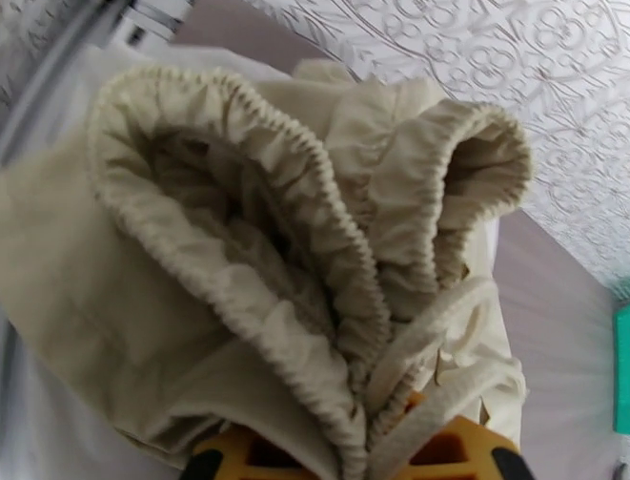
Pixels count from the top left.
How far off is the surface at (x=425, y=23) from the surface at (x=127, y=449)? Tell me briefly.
It comes to 30.2 cm.
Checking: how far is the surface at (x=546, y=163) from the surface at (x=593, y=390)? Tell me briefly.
Estimated: 48.3 cm.
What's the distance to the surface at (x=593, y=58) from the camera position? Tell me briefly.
Maybe 22.8 cm.
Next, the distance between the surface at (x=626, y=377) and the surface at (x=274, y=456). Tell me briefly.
roughly 90.0 cm
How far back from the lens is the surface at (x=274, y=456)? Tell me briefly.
I'd estimate 6.6 cm.
